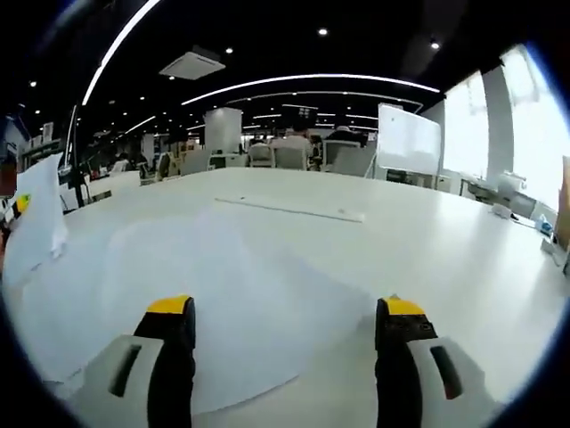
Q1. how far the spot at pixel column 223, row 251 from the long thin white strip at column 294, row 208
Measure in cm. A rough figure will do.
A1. ~17cm

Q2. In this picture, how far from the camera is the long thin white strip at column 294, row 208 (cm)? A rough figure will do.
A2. That's 34cm.

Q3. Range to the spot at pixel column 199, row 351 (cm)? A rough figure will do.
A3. I'd estimate 8cm.

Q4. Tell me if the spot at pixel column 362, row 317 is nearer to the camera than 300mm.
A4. yes

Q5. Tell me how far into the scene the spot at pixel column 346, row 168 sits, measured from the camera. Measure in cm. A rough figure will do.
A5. 106cm or so.

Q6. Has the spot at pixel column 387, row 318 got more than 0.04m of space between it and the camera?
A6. yes

